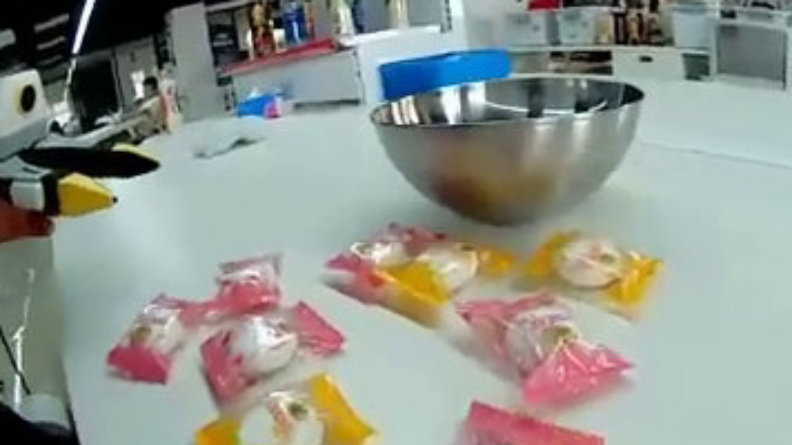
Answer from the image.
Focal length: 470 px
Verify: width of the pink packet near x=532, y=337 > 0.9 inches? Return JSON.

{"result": true}

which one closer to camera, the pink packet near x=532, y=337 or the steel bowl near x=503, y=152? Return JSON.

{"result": "pink packet"}

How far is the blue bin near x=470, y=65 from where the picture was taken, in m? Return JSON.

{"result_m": 1.016}

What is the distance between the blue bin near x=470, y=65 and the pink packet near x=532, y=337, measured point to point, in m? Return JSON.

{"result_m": 0.933}

